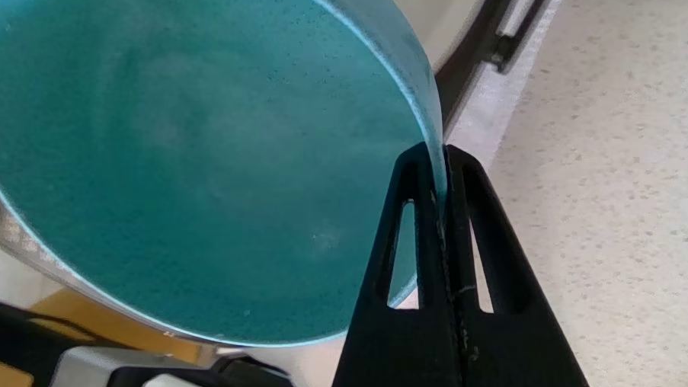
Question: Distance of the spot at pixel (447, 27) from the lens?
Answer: 20.6 cm

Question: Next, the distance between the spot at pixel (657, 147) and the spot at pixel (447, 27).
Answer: 25.5 cm

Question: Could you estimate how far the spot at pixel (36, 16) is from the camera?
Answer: 12.2 cm

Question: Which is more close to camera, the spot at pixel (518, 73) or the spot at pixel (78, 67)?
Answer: the spot at pixel (78, 67)

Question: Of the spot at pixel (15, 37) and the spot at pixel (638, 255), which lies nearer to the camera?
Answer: the spot at pixel (15, 37)

